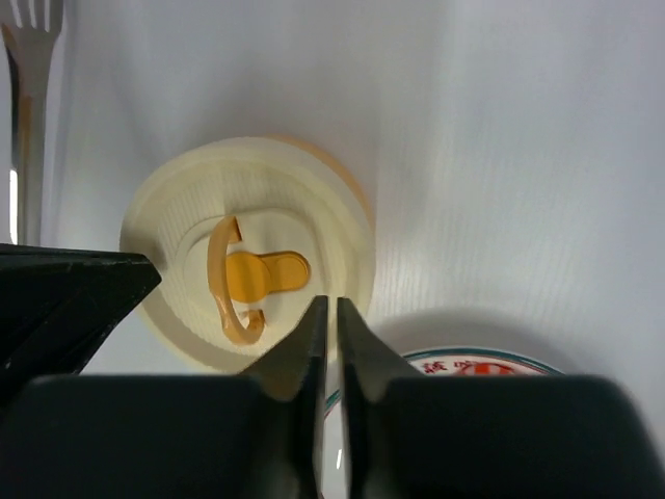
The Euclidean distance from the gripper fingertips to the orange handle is 57 mm.
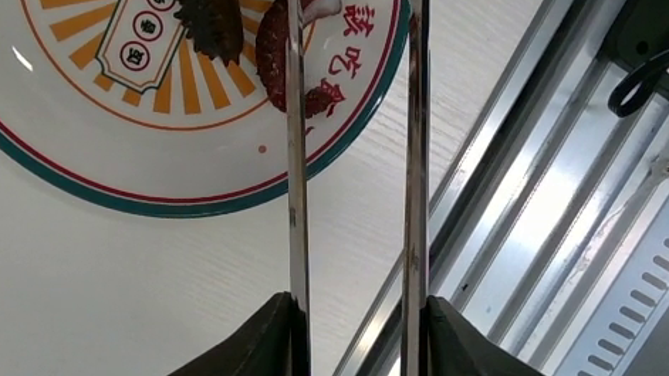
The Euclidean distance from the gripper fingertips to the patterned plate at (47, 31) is 192 mm.
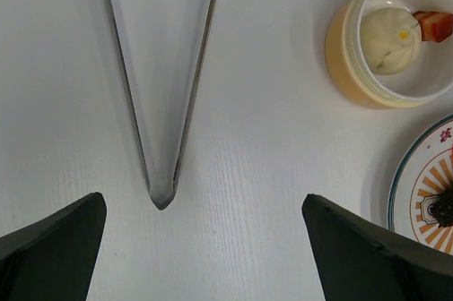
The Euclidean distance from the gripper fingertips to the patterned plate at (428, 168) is 300 mm.
